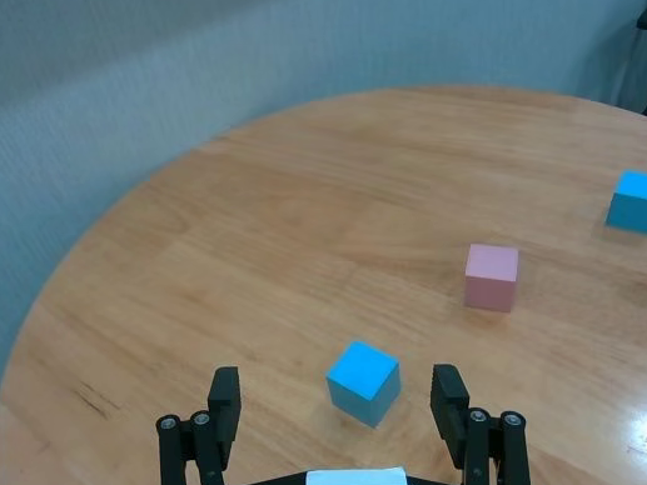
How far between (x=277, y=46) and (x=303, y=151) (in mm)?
152

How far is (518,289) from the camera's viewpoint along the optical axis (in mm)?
337

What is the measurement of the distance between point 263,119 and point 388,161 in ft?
0.607

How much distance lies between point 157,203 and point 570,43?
0.932 m

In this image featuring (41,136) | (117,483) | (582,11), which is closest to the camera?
(117,483)

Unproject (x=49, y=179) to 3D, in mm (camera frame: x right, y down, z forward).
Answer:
(-268, -62, 467)

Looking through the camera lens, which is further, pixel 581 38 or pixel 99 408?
pixel 581 38

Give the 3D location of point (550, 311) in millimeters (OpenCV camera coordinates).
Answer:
(145, 45, 319)

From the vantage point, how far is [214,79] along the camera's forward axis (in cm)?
53.9

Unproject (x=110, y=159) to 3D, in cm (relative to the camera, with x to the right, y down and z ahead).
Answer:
(-22.1, -8.6, 50.0)

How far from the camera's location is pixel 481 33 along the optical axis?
2.668 ft

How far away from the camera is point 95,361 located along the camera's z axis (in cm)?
34.3

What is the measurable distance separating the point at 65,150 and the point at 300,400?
34.5cm

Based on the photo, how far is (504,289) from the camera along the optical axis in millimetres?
310

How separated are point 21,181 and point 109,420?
271 mm

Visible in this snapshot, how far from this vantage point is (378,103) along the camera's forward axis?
1.862 feet

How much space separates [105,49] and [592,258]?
1.473 ft

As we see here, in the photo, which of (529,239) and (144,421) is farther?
(529,239)

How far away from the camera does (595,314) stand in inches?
12.34

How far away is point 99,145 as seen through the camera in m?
0.486

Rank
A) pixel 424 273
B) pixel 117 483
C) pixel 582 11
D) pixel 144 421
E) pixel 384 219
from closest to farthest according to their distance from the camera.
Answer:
pixel 117 483, pixel 144 421, pixel 424 273, pixel 384 219, pixel 582 11

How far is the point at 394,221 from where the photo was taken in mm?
408

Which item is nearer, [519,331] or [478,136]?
[519,331]
